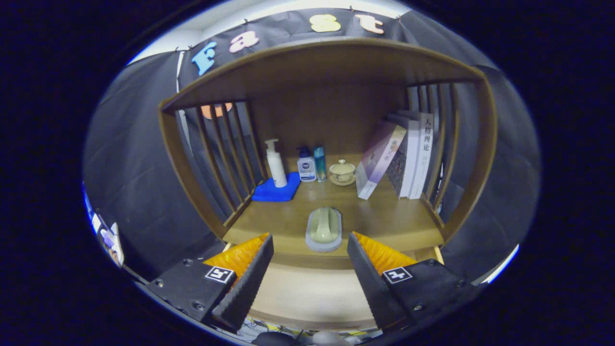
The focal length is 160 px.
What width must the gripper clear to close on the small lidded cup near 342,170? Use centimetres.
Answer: 7.6 centimetres
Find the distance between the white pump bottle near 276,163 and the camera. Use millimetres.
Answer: Roughly 485 millimetres.
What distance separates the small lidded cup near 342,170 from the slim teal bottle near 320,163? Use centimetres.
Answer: 8.1 centimetres or so.
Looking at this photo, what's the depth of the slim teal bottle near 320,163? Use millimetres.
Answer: I'd estimate 507 millimetres.
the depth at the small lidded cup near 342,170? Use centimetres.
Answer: That's 46.9 centimetres.
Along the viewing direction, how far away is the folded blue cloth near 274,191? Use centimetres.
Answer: Roughly 48.1 centimetres from the viewpoint.
